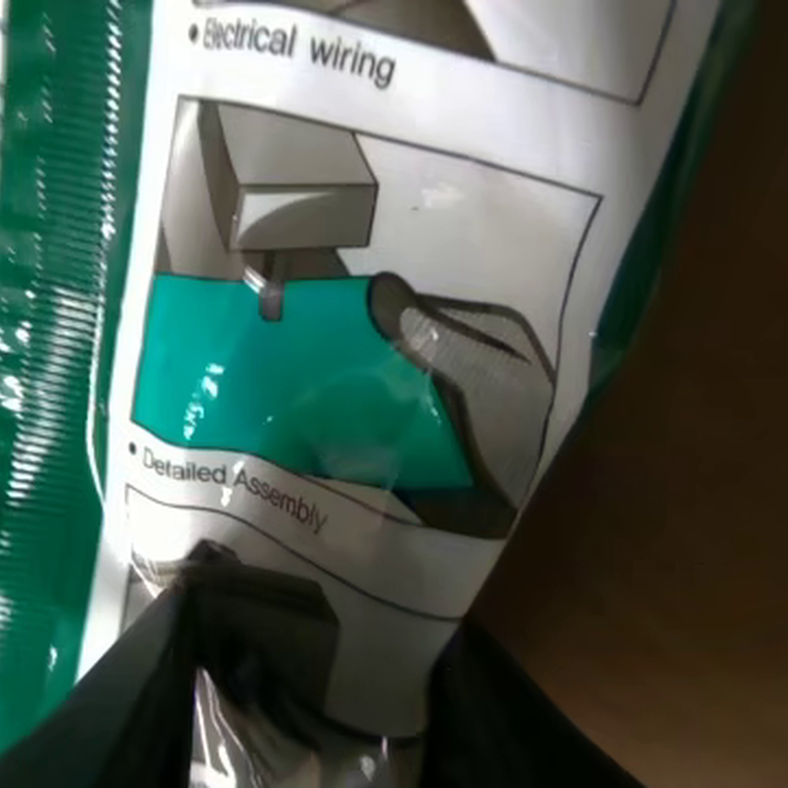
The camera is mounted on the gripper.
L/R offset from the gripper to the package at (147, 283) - 2 centimeters left
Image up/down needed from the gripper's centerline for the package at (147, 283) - Up
